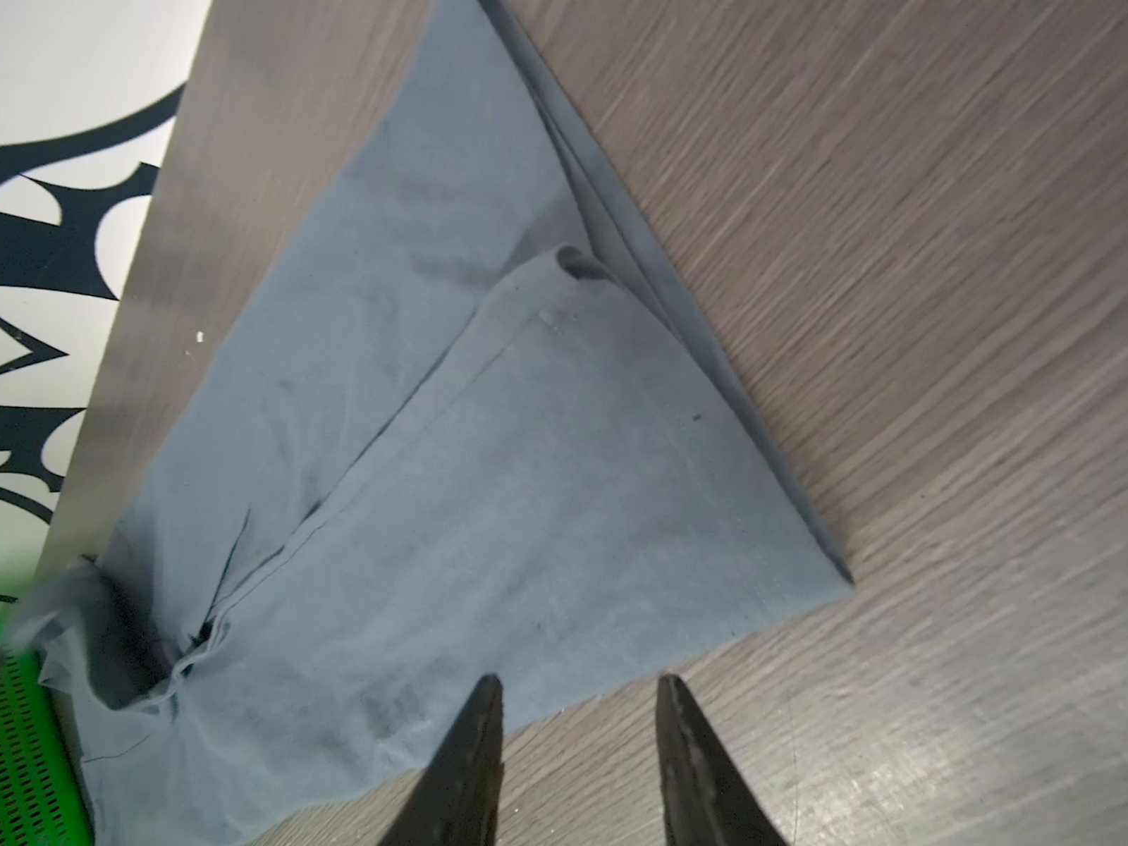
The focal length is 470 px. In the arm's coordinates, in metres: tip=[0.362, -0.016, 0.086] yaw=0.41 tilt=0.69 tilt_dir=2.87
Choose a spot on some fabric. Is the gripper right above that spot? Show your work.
Fabric: pixel (469, 474)
Going straight down, the gripper lands at: (686, 589)
Offset right in the picture ≈ -0.094 m
Offset up in the picture ≈ 0.027 m
Picture right, in the arm's axes = (cos(yaw), sin(yaw)) = (cos(0.41), sin(0.41)) = (0.917, 0.399)
Picture up, in the arm's axes = (-sin(yaw), cos(yaw)) = (-0.399, 0.917)
Move = offset right × picture right + offset up × picture up = -0.094 × (0.917, 0.399) + 0.027 × (-0.399, 0.917) = (-0.097, -0.013) m
Goal = tip + move = (0.362, -0.016) + (-0.097, -0.013) = (0.265, -0.029) m
Distance to move = √((-0.097)² + (-0.013)²) = 0.098 m
Lined up (within 0.02 m)? 0.098 ≥ 0.02, so no
